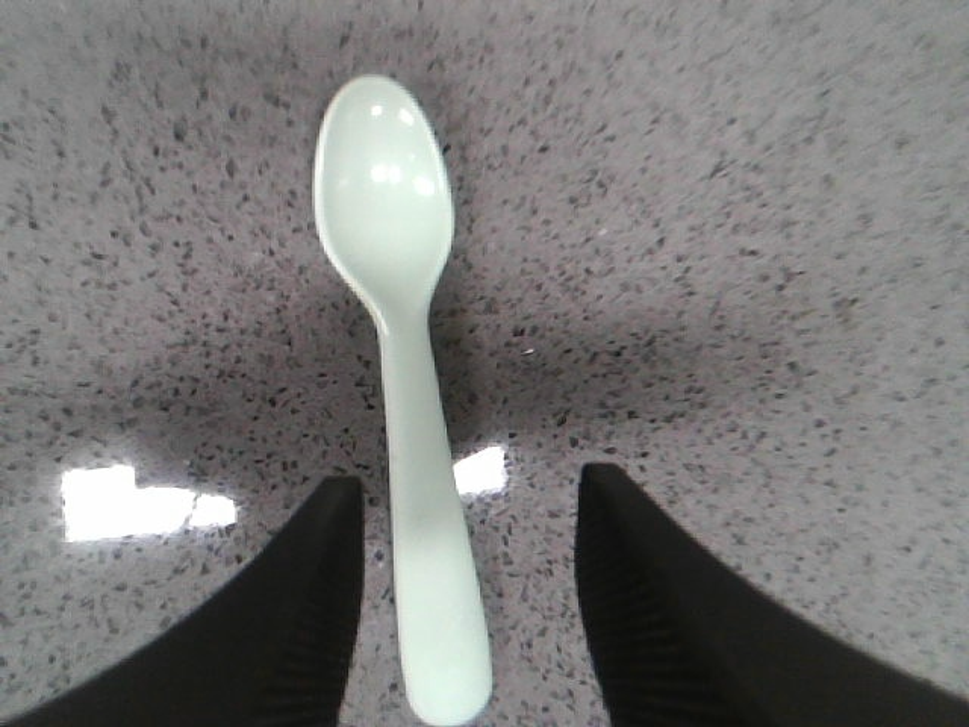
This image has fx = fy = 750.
Operator: If the gripper moves 6.6 in in the direction it points, is it still short of the spoon, or not?
Robot: No
Operator: Relative to the hand, does the spoon fall on the left or right?
Robot: Left
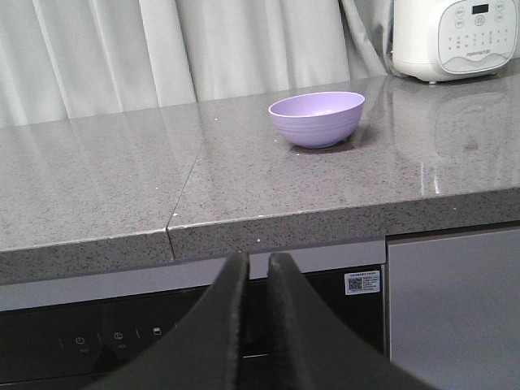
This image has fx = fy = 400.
Operator: If the gripper moves 9.6 in in the direction it points, is it still short of the round lavender bowl, or not?
Robot: Yes
Operator: Relative to the hand, does the round lavender bowl fall on the left or right?
Robot: Right
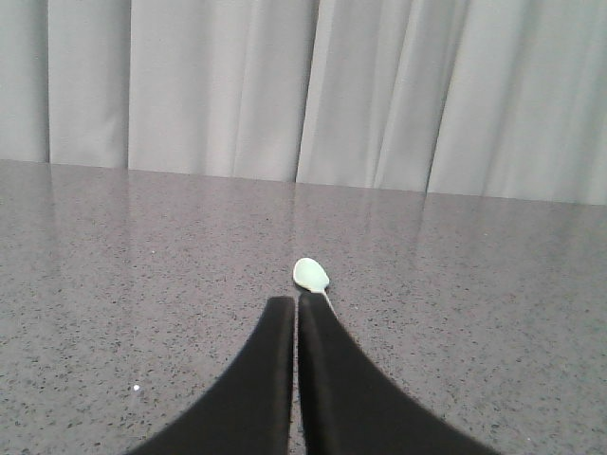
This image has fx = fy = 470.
Operator: If the gripper moves 7 in in the direction it points, is it still short of the spoon, or not?
Robot: Yes
Operator: Relative to the hand, does the spoon fall on the left or right?
Robot: Right
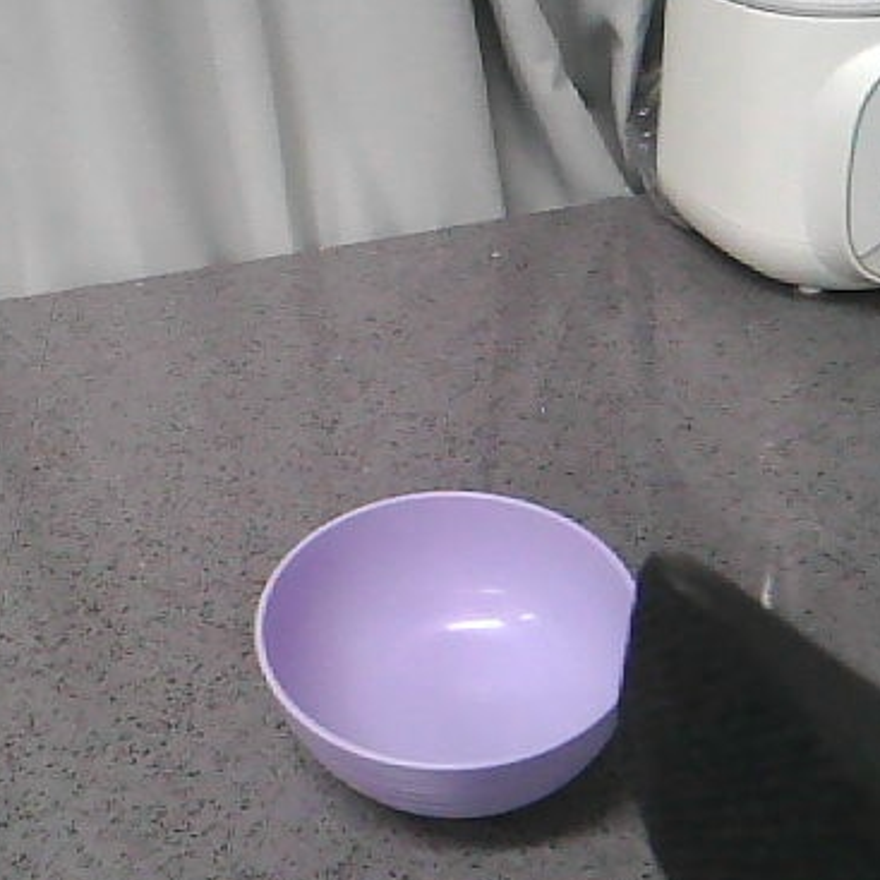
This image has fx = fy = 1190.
Operator: If the gripper moves 8 in in the direction it points, is it still short of the bowl, or not?
Robot: Yes
Operator: Relative to the hand, does the bowl fall on the left or right?
Robot: Right
